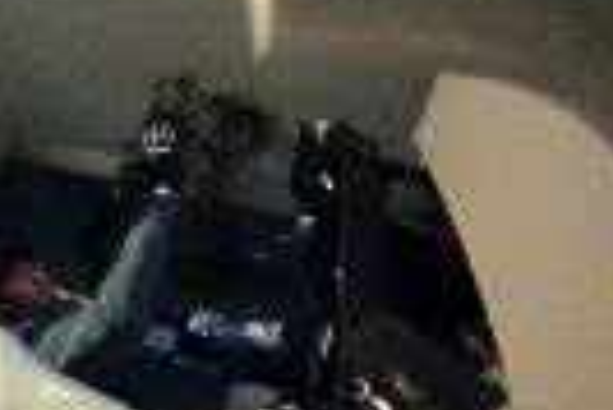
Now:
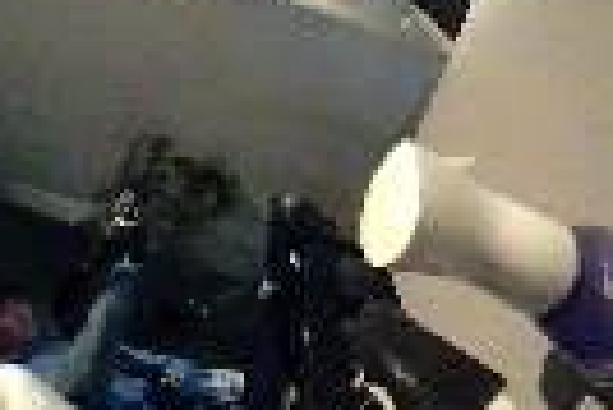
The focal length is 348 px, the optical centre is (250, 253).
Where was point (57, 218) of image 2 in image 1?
[95, 175]
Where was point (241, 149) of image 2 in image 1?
[274, 80]
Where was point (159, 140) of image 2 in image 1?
[184, 80]
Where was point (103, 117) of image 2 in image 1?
[126, 65]
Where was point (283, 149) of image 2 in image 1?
[319, 75]
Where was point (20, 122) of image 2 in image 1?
[46, 84]
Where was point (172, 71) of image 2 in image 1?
[189, 6]
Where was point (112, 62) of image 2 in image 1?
[126, 7]
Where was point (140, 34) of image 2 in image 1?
out of view
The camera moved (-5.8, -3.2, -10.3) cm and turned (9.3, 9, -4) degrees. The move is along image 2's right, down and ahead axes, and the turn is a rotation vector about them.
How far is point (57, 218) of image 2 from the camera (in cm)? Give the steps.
Same point in image 1: (95, 175)
Lens distortion: too large to triangulate
Depth ~ 282.5 cm
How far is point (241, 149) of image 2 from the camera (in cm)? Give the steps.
Same point in image 1: (274, 80)
Lens distortion: too large to triangulate
Depth ~ 207.6 cm
